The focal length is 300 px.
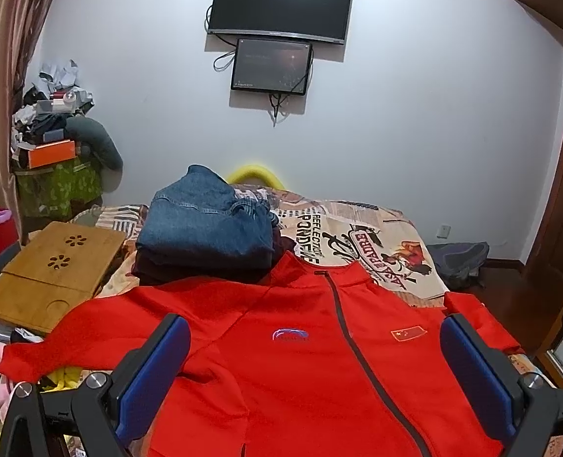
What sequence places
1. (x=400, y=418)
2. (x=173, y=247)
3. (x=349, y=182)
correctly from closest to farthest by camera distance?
(x=400, y=418), (x=173, y=247), (x=349, y=182)

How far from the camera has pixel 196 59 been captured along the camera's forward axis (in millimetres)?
1431

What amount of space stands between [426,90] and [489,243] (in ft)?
3.990

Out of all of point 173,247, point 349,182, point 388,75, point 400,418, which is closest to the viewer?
point 400,418

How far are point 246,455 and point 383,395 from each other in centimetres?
19.1

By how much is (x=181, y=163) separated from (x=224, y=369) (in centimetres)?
150.8

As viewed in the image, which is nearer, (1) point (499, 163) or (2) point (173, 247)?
(2) point (173, 247)

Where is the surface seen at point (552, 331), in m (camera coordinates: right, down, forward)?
(1.222, 0.481, 0.896)

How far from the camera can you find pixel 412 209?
5.736ft

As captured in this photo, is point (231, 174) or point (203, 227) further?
point (231, 174)

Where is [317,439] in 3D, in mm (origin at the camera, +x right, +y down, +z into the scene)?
(31, 219, 257)

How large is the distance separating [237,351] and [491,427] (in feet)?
1.311

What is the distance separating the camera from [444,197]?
1703 mm

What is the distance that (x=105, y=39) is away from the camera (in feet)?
4.419

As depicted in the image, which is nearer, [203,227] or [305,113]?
[203,227]

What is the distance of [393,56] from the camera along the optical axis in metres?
1.382

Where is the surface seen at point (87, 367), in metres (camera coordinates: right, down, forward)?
(-0.301, 0.205, 0.352)

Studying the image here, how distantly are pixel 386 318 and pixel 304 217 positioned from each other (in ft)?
1.498

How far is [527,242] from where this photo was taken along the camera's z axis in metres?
1.785

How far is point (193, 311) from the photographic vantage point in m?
0.485

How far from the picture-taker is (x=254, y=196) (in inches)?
37.90

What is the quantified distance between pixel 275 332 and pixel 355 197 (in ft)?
4.566

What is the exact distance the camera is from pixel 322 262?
683 millimetres
